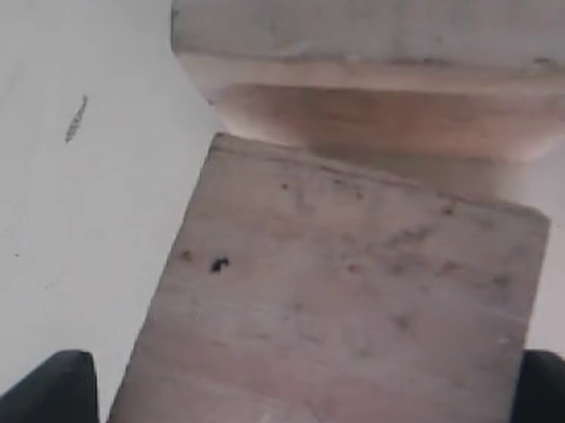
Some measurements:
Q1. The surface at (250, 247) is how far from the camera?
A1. Estimated at 0.115 meters.

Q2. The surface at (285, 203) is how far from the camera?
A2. Estimated at 0.117 meters.

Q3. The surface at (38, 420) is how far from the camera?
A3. Estimated at 0.096 meters.

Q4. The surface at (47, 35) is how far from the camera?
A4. Estimated at 0.211 meters.

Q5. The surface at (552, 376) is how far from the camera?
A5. Estimated at 0.105 meters.

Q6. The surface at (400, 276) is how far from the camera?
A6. Estimated at 0.112 meters.

